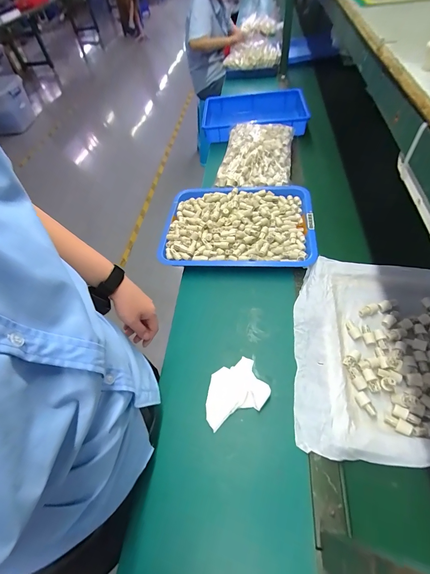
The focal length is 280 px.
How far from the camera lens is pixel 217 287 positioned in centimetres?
75.0

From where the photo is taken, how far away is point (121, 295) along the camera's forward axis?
1.636ft

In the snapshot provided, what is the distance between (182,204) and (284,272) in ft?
1.355

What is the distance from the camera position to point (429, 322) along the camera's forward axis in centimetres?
61.8

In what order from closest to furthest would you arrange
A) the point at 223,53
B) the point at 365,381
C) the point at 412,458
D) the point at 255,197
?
the point at 412,458, the point at 365,381, the point at 255,197, the point at 223,53

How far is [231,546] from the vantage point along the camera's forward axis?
481mm

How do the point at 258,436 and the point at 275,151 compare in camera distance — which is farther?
the point at 275,151

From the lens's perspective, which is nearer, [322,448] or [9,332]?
[9,332]

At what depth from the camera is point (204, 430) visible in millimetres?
573

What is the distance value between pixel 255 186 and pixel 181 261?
0.389m

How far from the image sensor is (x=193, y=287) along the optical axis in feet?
2.420

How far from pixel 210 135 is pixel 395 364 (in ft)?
3.955

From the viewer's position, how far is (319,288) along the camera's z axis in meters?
0.684

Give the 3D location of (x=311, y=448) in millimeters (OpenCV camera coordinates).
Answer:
(172, 287, 505)

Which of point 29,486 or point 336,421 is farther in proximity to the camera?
point 336,421

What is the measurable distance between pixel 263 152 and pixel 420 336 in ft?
2.365

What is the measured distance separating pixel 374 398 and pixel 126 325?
1.646 feet

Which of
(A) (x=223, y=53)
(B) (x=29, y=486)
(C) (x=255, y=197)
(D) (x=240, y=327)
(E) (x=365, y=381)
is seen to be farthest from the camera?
(A) (x=223, y=53)

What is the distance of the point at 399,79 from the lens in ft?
1.082

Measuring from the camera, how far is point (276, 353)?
626 millimetres

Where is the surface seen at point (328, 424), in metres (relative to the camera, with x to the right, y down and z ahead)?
(0.208, 0.252, 0.520)

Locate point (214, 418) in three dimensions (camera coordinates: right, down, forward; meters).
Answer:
(0.000, 0.255, 0.550)

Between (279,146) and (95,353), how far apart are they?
3.069 ft
